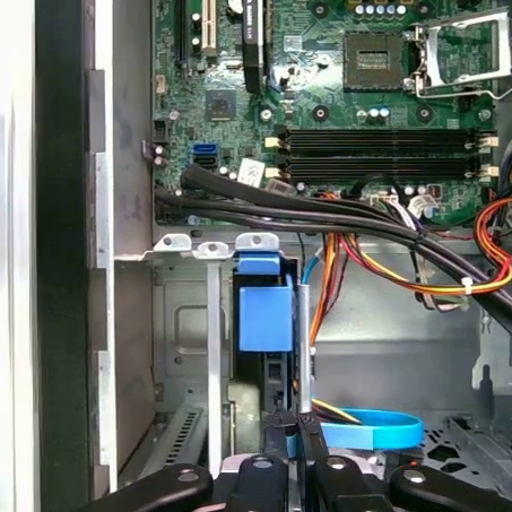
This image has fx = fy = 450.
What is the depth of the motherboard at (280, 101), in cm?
32.2
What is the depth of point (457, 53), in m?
0.32
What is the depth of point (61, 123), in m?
0.17
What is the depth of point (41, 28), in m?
0.16
